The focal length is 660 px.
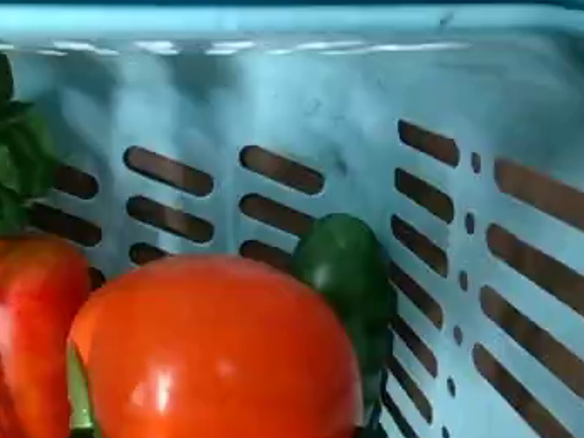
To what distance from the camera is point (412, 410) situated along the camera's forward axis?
0.733 feet

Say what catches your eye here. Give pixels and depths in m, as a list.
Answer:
- orange-red tomato (214, 416): 0.130 m

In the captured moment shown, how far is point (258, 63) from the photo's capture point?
0.23 m

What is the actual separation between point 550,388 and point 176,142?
0.15 metres

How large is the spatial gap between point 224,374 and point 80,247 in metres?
0.12

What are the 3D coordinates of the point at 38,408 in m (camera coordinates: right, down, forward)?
(-0.083, 0.062, 0.210)

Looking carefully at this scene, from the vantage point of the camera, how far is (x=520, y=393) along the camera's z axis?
158 millimetres

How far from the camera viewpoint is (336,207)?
9.64 inches

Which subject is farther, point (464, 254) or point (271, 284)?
point (464, 254)

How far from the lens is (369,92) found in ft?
0.75

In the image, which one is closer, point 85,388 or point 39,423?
point 85,388

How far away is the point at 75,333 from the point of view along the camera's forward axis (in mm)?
151

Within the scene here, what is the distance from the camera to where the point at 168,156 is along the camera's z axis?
0.768 feet

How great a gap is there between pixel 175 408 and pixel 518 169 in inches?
3.66

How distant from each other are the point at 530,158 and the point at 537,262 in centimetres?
2.3

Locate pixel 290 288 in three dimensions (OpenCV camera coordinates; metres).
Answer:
(-0.001, 0.016, 0.151)

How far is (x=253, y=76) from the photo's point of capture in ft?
0.75

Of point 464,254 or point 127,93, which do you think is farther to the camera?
point 127,93
